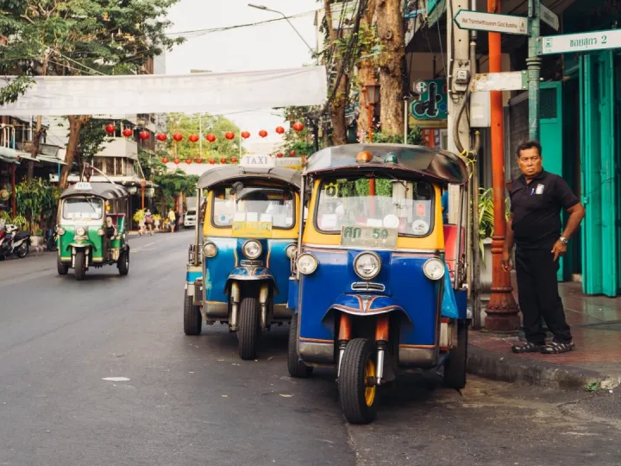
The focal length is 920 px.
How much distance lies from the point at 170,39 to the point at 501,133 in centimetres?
3187

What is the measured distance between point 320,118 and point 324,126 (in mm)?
1482

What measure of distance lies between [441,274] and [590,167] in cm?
711

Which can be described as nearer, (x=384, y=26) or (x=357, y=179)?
(x=357, y=179)

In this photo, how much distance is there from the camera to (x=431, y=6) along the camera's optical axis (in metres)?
16.1

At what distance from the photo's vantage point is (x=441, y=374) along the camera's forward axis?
334 inches

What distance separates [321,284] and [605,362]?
264 cm

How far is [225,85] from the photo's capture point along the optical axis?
24466 mm

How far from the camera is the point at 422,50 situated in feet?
69.6

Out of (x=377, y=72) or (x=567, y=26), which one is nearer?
(x=567, y=26)

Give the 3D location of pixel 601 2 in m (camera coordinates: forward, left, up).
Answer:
(13.47, -4.26, 3.38)

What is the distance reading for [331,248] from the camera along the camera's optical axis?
6.99 metres

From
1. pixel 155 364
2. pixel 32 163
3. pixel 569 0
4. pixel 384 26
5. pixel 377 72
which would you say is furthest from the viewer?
pixel 32 163

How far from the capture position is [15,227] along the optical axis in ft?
100

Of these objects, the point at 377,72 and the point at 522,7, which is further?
the point at 377,72

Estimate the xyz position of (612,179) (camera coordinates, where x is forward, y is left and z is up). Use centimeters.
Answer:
(1277, -420, 75)

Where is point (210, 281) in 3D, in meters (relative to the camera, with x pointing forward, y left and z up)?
(10.05, 1.09, -0.53)

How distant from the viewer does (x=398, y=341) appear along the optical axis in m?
6.88

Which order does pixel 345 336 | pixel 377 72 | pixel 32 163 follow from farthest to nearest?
pixel 32 163, pixel 377 72, pixel 345 336

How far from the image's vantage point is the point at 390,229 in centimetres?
698

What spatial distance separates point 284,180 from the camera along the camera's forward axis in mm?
10463

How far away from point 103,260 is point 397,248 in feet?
48.0

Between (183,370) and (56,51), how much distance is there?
27283mm
